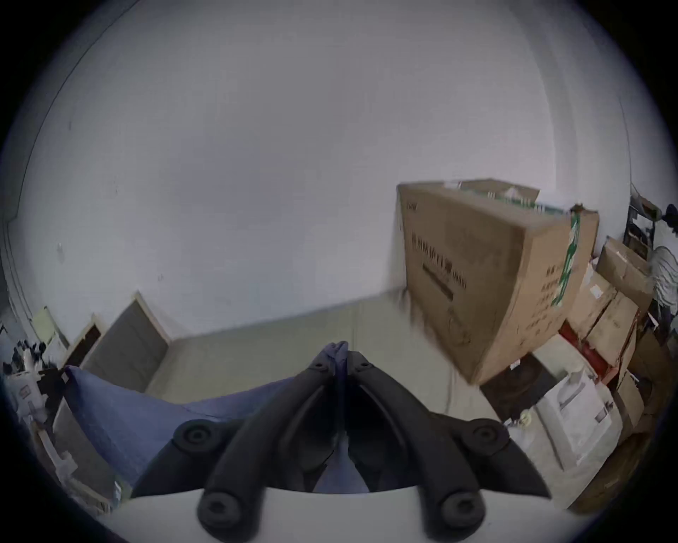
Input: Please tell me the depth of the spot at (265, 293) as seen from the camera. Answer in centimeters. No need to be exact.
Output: It's 91 cm away.
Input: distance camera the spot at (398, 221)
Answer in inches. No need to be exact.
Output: The camera is 33 in from the spot at (398, 221).
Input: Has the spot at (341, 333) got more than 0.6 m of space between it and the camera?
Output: Yes
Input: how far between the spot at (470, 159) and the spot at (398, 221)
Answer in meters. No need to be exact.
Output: Roughly 0.47 m in a straight line.
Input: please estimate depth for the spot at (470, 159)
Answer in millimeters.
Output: That's 691 mm.
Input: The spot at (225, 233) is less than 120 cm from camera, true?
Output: Yes
